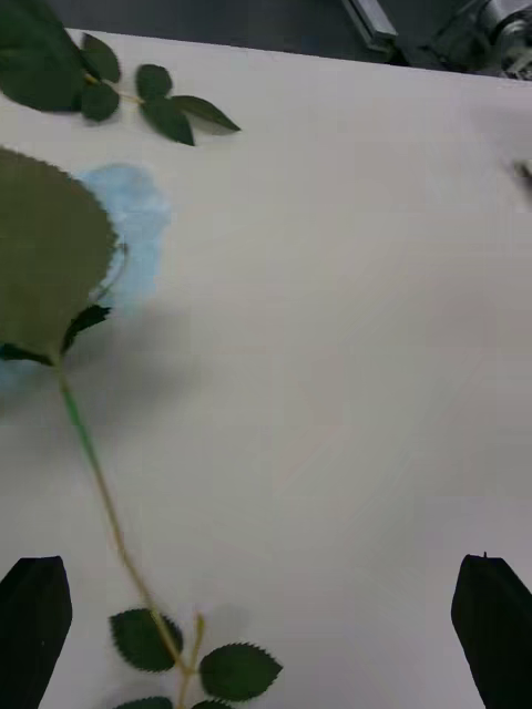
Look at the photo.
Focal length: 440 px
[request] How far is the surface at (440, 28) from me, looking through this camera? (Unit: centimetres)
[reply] 285.8 centimetres.
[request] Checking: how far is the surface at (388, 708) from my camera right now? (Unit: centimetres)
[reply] It's roughly 30.2 centimetres from the lens.
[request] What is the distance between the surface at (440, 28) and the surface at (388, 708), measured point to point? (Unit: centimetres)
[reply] Roughly 368.9 centimetres in a straight line.
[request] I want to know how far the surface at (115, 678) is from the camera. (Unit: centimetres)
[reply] I'd say 23.7 centimetres.
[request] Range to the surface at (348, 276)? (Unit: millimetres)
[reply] Somewhere near 449 millimetres.
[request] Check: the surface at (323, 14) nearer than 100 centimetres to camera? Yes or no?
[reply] no
